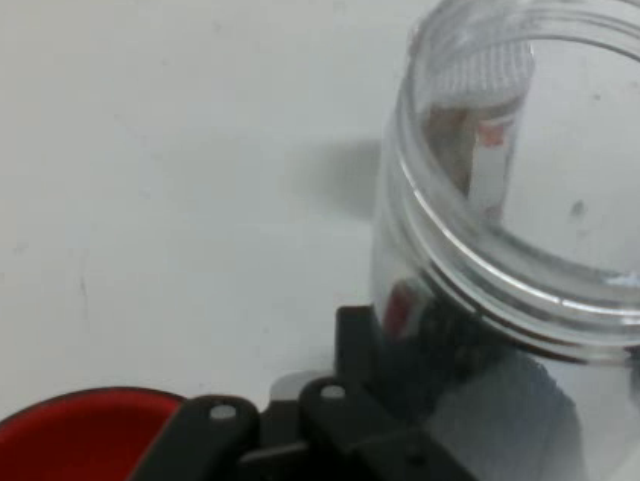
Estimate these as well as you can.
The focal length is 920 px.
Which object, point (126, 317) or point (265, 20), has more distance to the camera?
point (265, 20)

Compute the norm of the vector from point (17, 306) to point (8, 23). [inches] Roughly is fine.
10

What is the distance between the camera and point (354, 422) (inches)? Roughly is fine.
5

